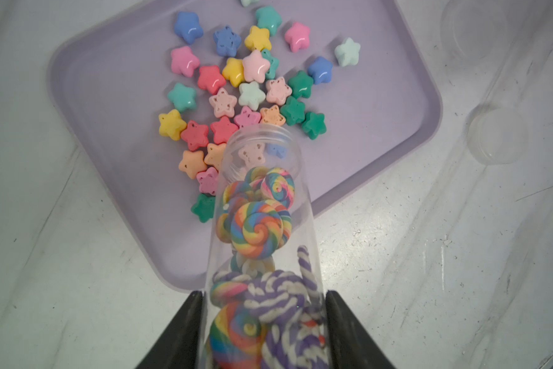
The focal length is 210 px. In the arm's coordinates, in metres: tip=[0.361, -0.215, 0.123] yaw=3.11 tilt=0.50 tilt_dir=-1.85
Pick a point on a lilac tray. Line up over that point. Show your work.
Lilac tray: pixel (113, 80)
Where the gripper would land: (261, 301)
Offset right in the image ≈ -0.109 m
Offset up in the image ≈ 0.130 m
Image right, in the arm's axes = (cos(yaw), sin(yaw)) = (cos(3.11), sin(3.11)) = (-1.000, 0.032)
Image up, in the arm's axes = (-sin(yaw), cos(yaw)) = (-0.032, -1.000)
Move = offset right × image right + offset up × image up = -0.109 × (-1.000, 0.032) + 0.130 × (-0.032, -1.000) = (0.105, -0.133) m
Target = tip + move = (0.361, -0.215) + (0.105, -0.133) = (0.466, -0.348) m
Length of the move = √(0.105² + (-0.133)²) = 0.169 m
Lined up before the move (within 0.02 m)? 0.169 ≥ 0.02, so no
